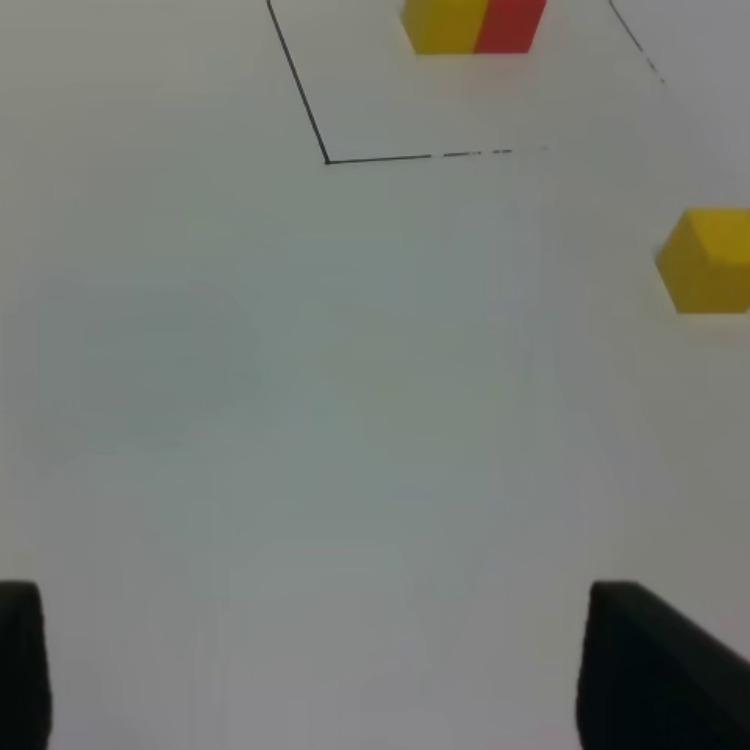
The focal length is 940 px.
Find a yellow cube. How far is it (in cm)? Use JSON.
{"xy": [719, 258], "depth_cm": 44.7}
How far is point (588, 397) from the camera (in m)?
0.432
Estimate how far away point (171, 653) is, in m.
0.334
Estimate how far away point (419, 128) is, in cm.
53.7
